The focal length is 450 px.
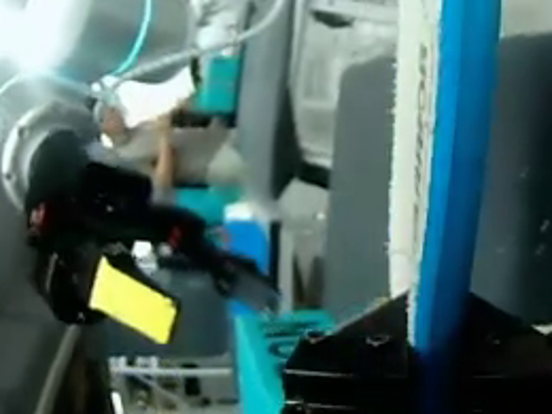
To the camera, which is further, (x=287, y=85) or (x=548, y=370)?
(x=287, y=85)

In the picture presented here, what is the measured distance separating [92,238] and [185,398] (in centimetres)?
415.8

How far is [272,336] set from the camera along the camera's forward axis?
2.143ft

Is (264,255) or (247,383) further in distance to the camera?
(264,255)

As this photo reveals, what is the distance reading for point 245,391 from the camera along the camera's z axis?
29.97 inches

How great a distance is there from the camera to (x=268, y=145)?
4.593 feet

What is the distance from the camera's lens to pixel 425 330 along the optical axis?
8.2cm

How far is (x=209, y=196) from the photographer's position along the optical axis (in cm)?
216.5

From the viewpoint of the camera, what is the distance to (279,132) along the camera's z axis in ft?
4.285

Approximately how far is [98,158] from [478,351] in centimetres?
25.6

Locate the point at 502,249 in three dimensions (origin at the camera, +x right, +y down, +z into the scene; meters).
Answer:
(0.171, 0.037, 0.314)

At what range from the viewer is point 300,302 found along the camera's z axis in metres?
1.557

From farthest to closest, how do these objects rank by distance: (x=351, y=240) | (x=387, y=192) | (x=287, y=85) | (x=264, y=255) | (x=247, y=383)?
(x=264, y=255) → (x=287, y=85) → (x=247, y=383) → (x=351, y=240) → (x=387, y=192)

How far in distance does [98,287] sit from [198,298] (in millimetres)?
1734

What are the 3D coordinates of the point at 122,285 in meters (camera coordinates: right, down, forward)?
(-0.068, 0.034, 0.184)

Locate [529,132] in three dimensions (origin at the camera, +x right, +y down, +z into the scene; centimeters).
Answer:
(18.0, -5.1, 28.1)

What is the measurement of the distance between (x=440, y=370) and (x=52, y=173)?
248mm

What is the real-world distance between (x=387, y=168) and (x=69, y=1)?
39.1 centimetres

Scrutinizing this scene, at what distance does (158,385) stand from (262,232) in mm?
3079

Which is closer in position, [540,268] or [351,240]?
[540,268]

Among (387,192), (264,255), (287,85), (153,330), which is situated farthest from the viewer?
(264,255)

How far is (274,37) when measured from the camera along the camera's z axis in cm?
142.1

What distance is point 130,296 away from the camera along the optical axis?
185 mm
